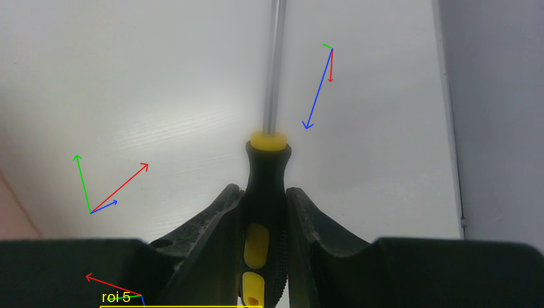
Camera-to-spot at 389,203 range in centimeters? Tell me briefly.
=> It's about 36.9 cm away.
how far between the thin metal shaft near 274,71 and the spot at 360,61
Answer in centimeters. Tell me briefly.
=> They're about 24.5 cm apart.
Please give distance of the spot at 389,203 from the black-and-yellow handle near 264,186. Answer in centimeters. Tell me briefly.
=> It's about 30.1 cm.
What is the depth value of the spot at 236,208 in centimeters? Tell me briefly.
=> The spot at 236,208 sits about 10.4 cm away.
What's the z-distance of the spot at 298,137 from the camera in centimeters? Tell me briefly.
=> 35.0 cm from the camera.
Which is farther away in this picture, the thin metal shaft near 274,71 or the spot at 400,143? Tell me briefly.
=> It's the spot at 400,143.
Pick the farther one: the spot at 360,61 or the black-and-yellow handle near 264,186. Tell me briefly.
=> The spot at 360,61 sits farther back.
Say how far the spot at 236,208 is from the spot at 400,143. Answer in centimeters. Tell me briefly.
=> The distance is about 31.3 cm.
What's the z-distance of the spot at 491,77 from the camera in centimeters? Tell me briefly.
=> Estimated at 31.1 cm.
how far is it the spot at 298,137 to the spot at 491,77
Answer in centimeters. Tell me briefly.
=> It comes to 22.9 cm.
